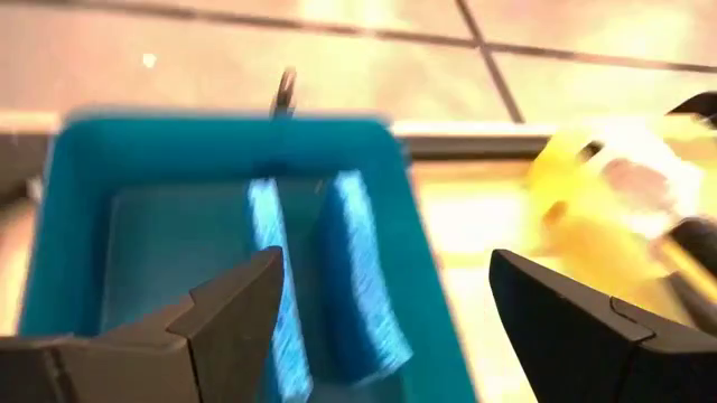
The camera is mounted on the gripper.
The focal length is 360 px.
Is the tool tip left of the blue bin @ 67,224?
no
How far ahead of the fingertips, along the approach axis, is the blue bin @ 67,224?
Measured along the approach axis, the fingertips are short of the blue bin @ 67,224 by 67mm.
